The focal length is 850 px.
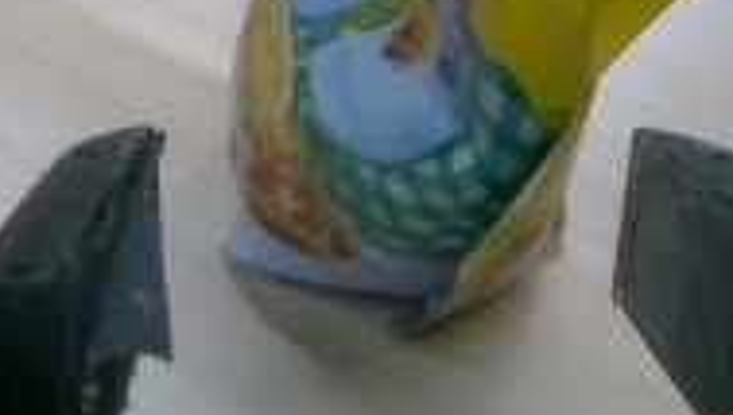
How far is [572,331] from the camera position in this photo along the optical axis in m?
0.193

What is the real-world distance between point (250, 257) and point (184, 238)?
21 millimetres

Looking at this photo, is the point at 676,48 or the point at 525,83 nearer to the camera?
the point at 525,83

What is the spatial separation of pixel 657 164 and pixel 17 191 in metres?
0.150

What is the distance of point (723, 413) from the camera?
0.085 meters

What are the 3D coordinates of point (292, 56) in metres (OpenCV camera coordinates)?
(-0.014, -0.029, 0.159)

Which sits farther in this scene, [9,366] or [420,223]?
[420,223]

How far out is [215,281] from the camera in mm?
186

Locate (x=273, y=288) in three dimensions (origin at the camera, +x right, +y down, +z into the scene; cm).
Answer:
(-2.1, 1.8, 18.7)

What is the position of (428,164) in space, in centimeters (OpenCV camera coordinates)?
(0.9, -0.7, 13.3)

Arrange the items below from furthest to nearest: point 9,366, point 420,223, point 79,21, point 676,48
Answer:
1. point 676,48
2. point 79,21
3. point 420,223
4. point 9,366

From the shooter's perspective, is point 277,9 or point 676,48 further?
point 676,48

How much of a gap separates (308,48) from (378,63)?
0.061 ft

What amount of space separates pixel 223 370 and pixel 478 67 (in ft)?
0.294

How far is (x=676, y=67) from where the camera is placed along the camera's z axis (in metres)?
0.266

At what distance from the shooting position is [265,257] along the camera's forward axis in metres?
0.176

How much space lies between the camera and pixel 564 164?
12.9cm

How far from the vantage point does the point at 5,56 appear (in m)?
0.222

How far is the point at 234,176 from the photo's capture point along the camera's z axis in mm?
207

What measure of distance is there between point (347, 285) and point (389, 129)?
4.4 cm

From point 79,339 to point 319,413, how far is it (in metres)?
0.104

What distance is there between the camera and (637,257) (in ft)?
0.334

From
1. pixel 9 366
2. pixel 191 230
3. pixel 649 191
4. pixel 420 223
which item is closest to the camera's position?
pixel 9 366
